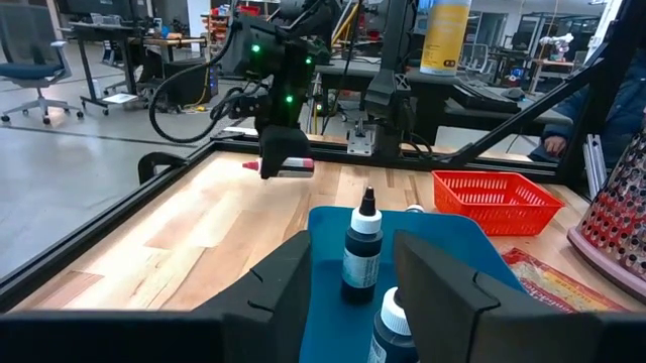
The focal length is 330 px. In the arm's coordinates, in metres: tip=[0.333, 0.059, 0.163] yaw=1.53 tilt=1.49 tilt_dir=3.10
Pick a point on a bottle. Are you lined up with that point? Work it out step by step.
Bottle: at (364, 235)
Spot straight below the gripper: below the image
Error right in the image ≈ 0.031 m
Error up in the image ≈ 0.159 m
Image right, in the arm's axes = (cos(yaw), sin(yaw)) = (cos(1.53), sin(1.53)) = (0.041, 0.999)
Image up, in the arm's axes = (-sin(yaw), cos(yaw)) = (-0.999, 0.041)
Move = error right * image right + error up * image up = 0.031 * (0.041, 0.999) + 0.159 * (-0.999, 0.041) = (-0.158, 0.037) m
New position = tip + move = (0.333, 0.059) + (-0.158, 0.037) = (0.175, 0.096) m
Distance to move = sqrt((-0.158)^2 + 0.037^2) = 0.162 m
Lined up (within 0.02 m)? 0.162 >= 0.02, so no
